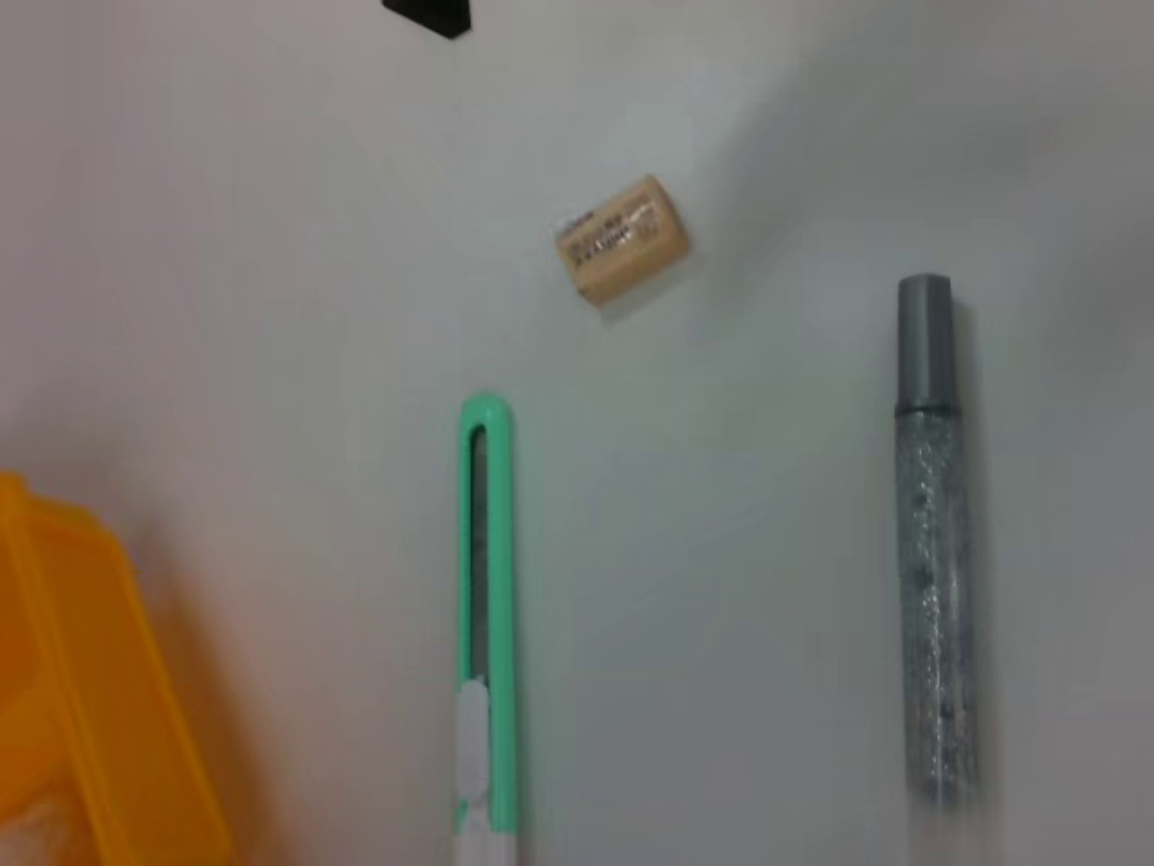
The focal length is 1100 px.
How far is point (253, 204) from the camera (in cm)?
38.8
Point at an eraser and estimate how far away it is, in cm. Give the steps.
Location: (621, 237)
Edges: (570, 275), (677, 209)
Span in the image = √((677 − 570)² + (275 − 209)²) = 126 px
Actual span ≈ 3.3 cm
Depth = focal length × actual span / span in the image = 1100 × 3.3 / 126 = 28.8 cm
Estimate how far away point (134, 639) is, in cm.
30.7
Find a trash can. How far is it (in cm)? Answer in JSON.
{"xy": [71, 706], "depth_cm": 27.3}
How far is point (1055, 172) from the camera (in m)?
0.26
